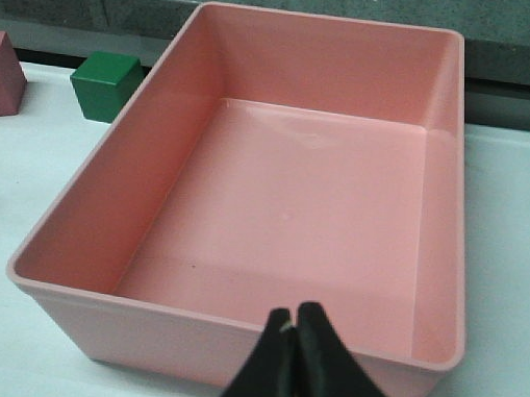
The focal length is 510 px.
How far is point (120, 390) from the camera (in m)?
0.33
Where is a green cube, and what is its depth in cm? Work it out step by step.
Position in the image: (104, 81)
Opposite edges: (82, 111), (123, 55)
Apparent size = sqrt((123 - 82)**2 + (111 - 55)**2) = 69 px
True size ~ 6.7 cm
Depth = focal length * true size / apparent size = 510 * 6.7 / 69 = 49.5 cm
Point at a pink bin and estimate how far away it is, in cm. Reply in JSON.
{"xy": [278, 169], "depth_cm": 47.0}
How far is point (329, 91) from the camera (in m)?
0.51
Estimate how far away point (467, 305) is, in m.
0.38
